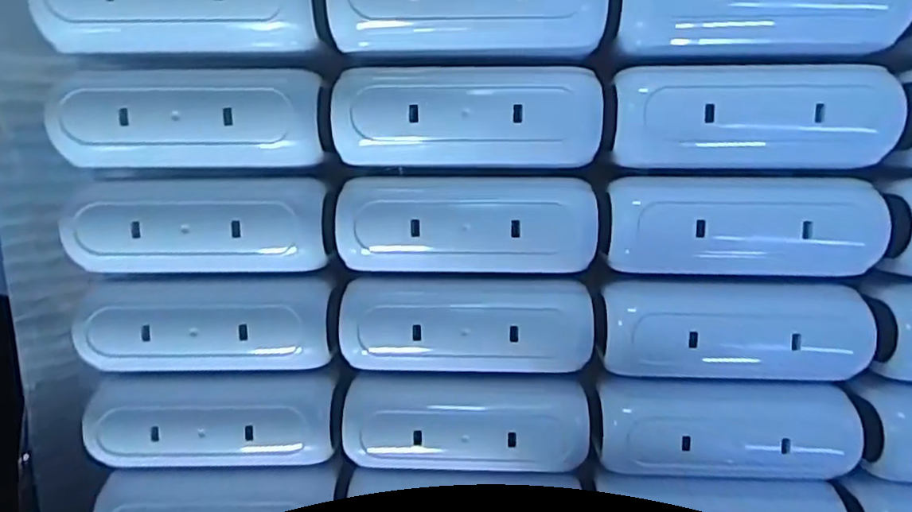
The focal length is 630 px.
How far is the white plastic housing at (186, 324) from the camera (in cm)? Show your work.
Edges: (71, 327), (326, 324)
True size ≈ 7.7 cm
Apparent size = √((326 − 71)² + (327 − 324)²) = 255 px
Depth = focal length × true size ÷ apparent size = 630 × 7.7 ÷ 255 = 19.0 cm
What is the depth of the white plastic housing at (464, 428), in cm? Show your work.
Edges: (342, 420), (589, 425)
True size ≈ 7.6 cm
Apparent size = √((589 − 342)² + (425 − 420)²) = 247 px
Depth = focal length × true size ÷ apparent size = 630 × 7.6 ÷ 247 = 19.4 cm
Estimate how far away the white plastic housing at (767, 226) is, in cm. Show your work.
Edges: (611, 226), (892, 227)
True size ≈ 8.3 cm
Apparent size = √((892 − 611)² + (227 − 226)²) = 281 px
Depth = focal length × true size ÷ apparent size = 630 × 8.3 ÷ 281 = 18.6 cm
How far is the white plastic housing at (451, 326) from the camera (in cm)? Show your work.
Edges: (338, 326), (594, 328)
True size ≈ 7.7 cm
Apparent size = √((594 − 338)² + (328 − 326)²) = 256 px
Depth = focal length × true size ÷ apparent size = 630 × 7.7 ÷ 256 = 18.9 cm
